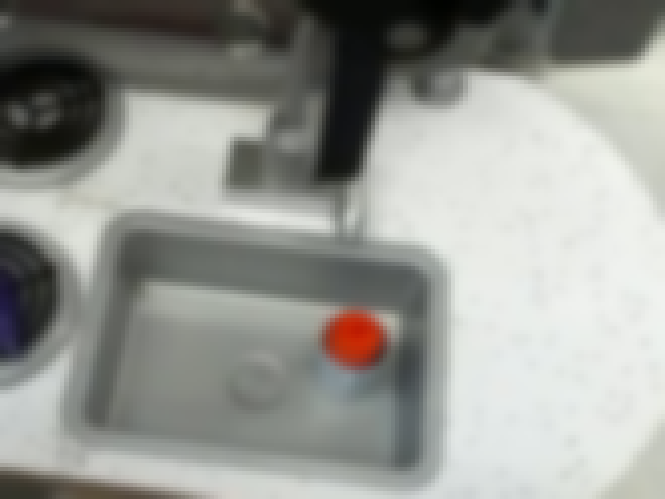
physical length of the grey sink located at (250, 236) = 0.25 m
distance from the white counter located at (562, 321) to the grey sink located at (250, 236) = 0.23 m
